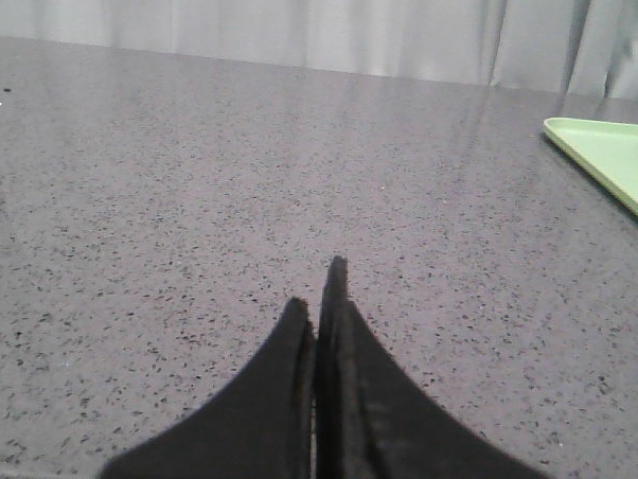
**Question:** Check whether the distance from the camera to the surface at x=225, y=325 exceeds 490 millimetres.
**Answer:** No

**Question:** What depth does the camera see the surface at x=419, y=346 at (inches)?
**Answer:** About 8.9 inches

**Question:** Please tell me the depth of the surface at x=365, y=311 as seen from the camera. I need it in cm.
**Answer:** About 24.6 centimetres

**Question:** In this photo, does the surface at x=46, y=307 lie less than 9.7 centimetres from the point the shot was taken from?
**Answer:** No

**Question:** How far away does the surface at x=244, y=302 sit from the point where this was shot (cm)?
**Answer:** About 24.3 centimetres

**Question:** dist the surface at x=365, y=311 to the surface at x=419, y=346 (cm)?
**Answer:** About 3.1 centimetres

